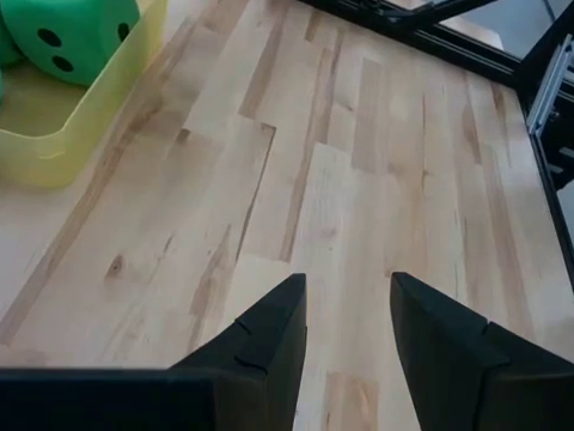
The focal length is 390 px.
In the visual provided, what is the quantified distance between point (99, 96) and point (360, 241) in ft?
0.82

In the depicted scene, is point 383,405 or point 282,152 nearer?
point 383,405

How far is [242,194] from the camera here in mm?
355

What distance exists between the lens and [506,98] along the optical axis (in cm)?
59.0

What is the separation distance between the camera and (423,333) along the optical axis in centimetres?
8.0

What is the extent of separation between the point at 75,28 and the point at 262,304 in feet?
1.07

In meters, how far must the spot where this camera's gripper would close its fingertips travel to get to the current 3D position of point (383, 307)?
0.24

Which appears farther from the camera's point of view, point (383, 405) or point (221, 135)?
point (221, 135)

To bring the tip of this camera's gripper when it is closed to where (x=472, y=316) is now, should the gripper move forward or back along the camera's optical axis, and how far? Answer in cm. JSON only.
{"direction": "back", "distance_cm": 3.3}

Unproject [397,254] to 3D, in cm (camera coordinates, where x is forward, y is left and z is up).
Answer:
(36.3, -10.6, -3.7)

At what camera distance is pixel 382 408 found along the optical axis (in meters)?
0.28

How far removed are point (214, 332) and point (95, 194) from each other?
0.478ft

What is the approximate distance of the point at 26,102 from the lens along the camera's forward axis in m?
0.35

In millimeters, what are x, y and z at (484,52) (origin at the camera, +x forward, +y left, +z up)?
(615, -327, 270)

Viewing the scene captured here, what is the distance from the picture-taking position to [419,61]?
1.883 ft

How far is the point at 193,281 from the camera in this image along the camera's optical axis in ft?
0.98

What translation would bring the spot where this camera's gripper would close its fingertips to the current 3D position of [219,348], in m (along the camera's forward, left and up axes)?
(-0.045, 0.030, -0.002)

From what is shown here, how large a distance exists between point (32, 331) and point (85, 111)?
154mm

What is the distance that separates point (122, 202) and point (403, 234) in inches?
10.09

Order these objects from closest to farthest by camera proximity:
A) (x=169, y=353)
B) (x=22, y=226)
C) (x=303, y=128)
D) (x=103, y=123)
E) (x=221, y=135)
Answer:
1. (x=169, y=353)
2. (x=22, y=226)
3. (x=103, y=123)
4. (x=221, y=135)
5. (x=303, y=128)

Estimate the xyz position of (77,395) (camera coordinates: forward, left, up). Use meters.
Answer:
(0.036, 0.019, -0.016)

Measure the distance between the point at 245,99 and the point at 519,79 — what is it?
470 millimetres

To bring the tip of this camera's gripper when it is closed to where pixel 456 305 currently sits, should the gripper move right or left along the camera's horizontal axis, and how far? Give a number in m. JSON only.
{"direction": "right", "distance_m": 0.018}

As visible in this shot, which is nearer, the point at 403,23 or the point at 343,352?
the point at 343,352

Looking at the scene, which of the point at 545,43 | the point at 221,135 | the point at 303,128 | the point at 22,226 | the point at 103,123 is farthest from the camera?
the point at 545,43

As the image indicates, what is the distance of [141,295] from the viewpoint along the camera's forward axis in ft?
0.93

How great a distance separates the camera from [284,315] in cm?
7.6
